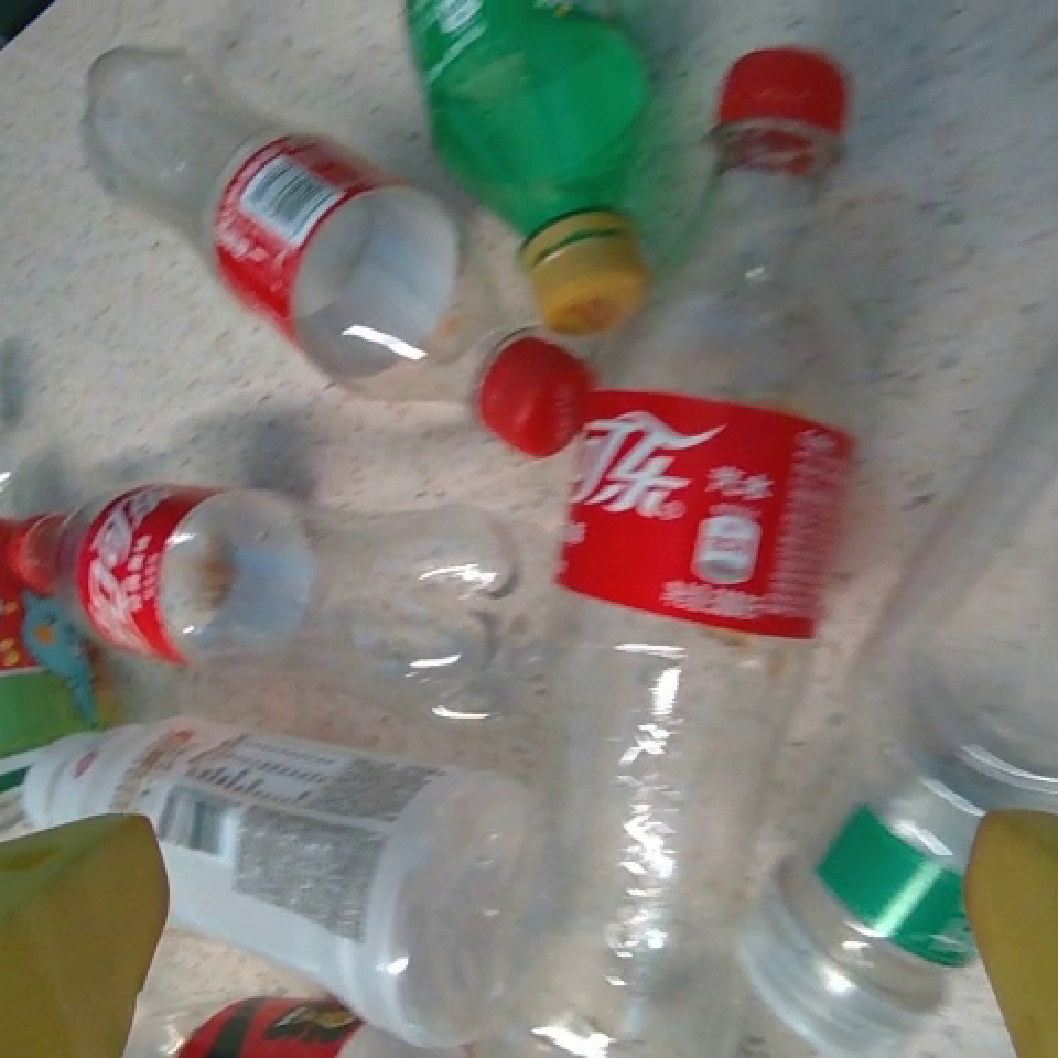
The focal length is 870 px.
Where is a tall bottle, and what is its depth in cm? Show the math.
Position in the image: (715, 450)
Opposite edges: (566, 538), (822, 583)
Size in the image = sqrt((822 - 566)^2 + (583 - 538)^2) = 260 px
Real size: about 5.6 cm
Distance = focal length * real size / size in the image = 870 * 5.6 / 260 = 18.7 cm
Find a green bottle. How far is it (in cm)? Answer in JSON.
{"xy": [534, 82], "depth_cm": 21.4}
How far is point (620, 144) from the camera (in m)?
0.228
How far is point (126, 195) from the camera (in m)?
0.315
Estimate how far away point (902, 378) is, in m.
0.212
